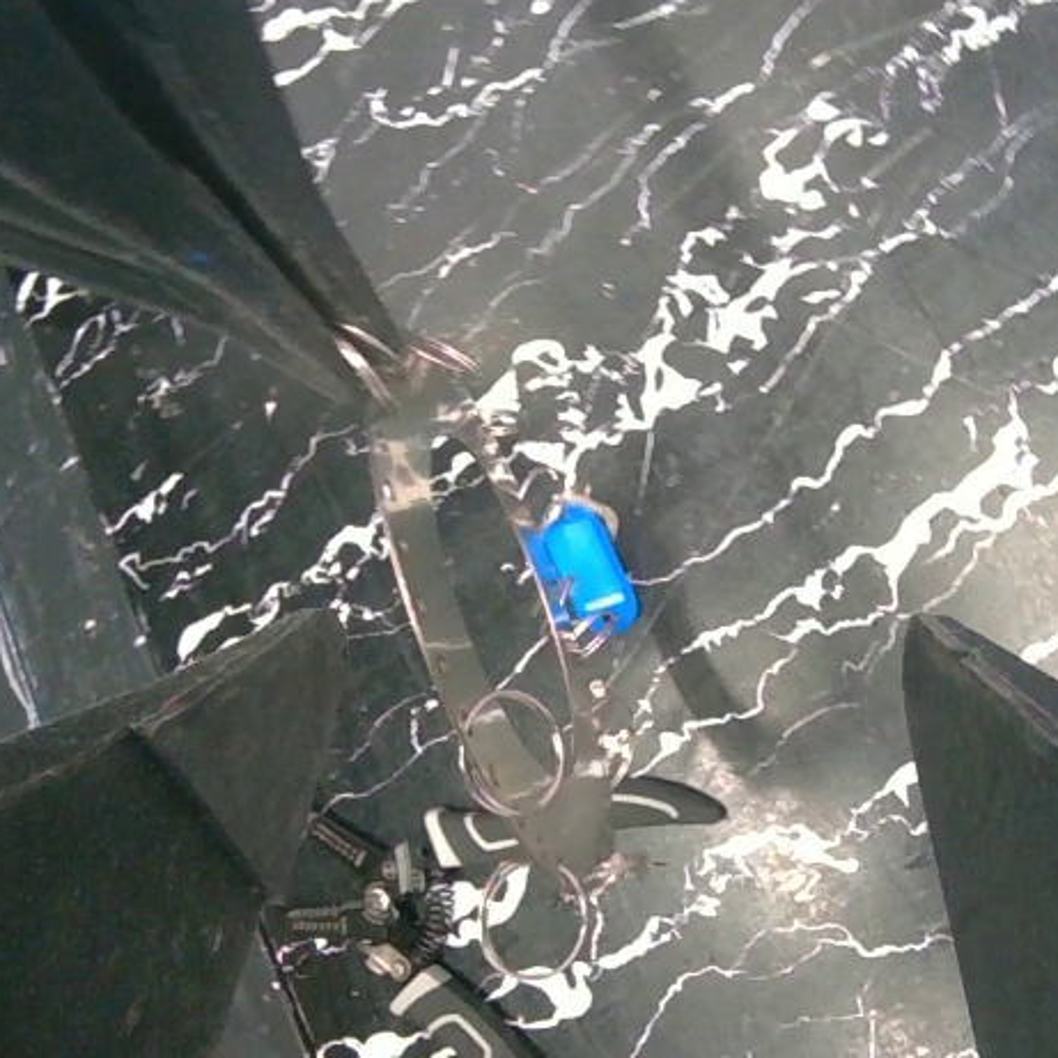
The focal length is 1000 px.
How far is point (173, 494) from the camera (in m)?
0.423
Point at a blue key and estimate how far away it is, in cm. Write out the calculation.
Location: (574, 554)
Edge pixels: (557, 510), (602, 626)
Size in pixels = √((602 - 557)² + (626 - 510)²) = 124 px
Physical size ≈ 4.1 cm
Distance from the camera = focal length × physical size / size in pixels = 1000 × 4.1 / 124 = 33.1 cm
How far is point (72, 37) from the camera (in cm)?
12.3
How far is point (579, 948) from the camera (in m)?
0.334
